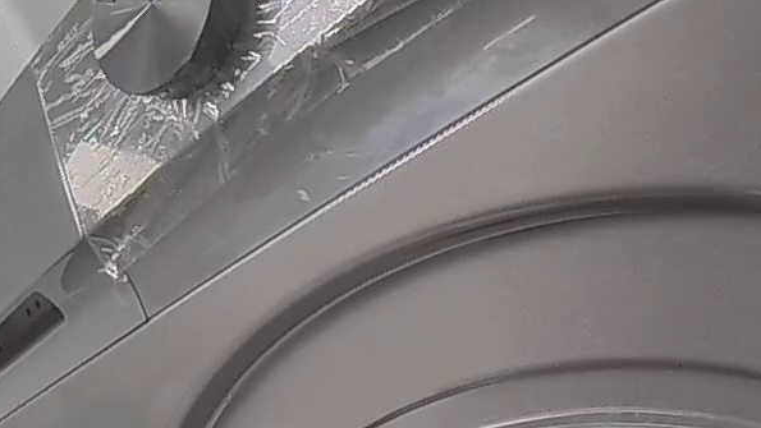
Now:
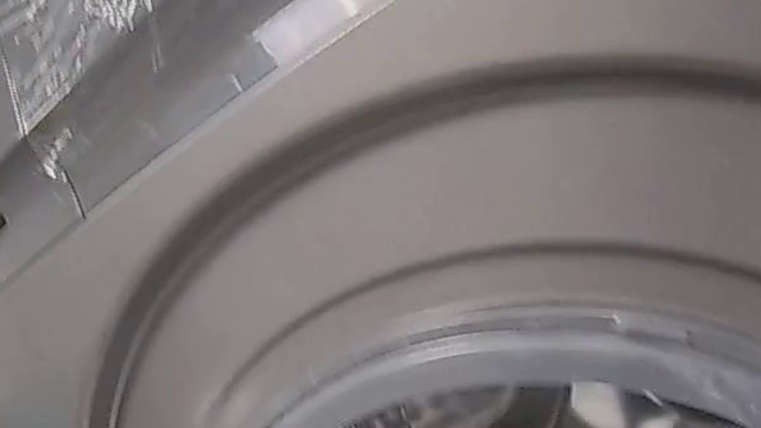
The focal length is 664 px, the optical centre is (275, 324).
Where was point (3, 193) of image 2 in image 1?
[60, 290]
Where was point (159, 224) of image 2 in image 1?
[226, 331]
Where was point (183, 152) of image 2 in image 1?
[251, 264]
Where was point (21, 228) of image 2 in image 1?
[80, 324]
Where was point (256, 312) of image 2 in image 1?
[325, 416]
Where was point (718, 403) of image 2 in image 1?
out of view
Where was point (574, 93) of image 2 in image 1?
[651, 219]
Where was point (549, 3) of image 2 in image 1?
[628, 131]
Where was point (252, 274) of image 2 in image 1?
[321, 380]
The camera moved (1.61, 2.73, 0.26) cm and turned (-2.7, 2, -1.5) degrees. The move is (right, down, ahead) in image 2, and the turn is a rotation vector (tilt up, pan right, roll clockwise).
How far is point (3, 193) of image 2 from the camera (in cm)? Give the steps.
In image 1: (60, 290)
Lens distortion: too large to triangulate
Depth: about 27.1 cm
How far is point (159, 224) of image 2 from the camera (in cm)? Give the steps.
In image 1: (226, 331)
Lens distortion: small
Corrected for the turn = (226, 331) rotated by (2.7, -2, 1.5) degrees = (203, 298)
Disparity in y = 298 - 224 = 74 px
Pixels from centre = 298 - 324 = -26 px
Depth = (focal length * move down - pixels from centre * move ahead) / disparity = (664 * 2.73 - (-26) * 0.26) / 74 = (1812.72 - (-6.76)) / 74 = 1819.48 / 74 = 24.6 cm
